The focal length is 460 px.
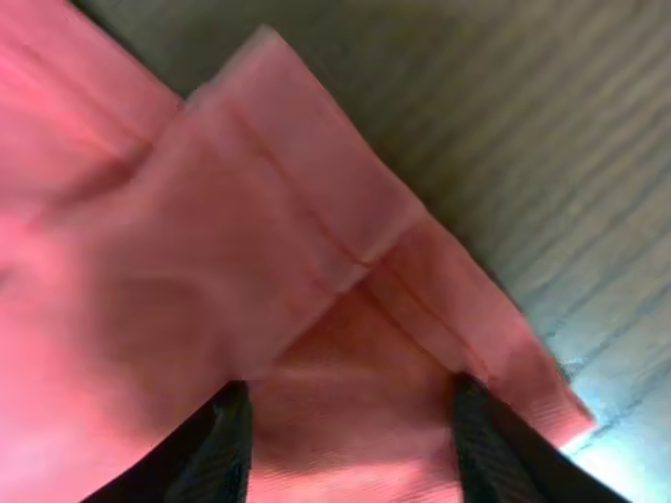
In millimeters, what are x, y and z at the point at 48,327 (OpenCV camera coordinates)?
(-63, 17, 101)

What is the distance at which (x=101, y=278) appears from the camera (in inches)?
3.84

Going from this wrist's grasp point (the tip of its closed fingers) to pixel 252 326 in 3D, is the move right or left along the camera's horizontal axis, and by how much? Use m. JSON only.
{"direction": "left", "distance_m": 0.020}

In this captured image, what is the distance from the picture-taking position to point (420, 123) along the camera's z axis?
0.295 ft

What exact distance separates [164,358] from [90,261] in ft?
0.084

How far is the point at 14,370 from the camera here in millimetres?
104

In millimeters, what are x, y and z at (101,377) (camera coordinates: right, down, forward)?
(-52, 28, 102)

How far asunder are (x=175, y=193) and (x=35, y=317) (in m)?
0.044

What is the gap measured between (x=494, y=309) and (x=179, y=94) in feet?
0.259

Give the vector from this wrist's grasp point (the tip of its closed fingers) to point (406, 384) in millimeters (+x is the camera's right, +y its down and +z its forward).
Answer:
(12, -6, 2)

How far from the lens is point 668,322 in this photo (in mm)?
90

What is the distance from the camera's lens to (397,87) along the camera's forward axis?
8.9 cm

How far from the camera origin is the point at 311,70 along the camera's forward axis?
9.1 centimetres

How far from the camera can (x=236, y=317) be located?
0.097 meters

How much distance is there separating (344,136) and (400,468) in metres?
0.073

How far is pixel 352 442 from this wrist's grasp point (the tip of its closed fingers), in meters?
0.008

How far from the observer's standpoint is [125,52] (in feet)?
0.307

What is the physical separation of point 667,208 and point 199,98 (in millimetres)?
96

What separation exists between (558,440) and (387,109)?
3.11 inches

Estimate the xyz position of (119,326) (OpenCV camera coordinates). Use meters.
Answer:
(-0.047, 0.016, 0.099)

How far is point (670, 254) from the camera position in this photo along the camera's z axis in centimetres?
8.8
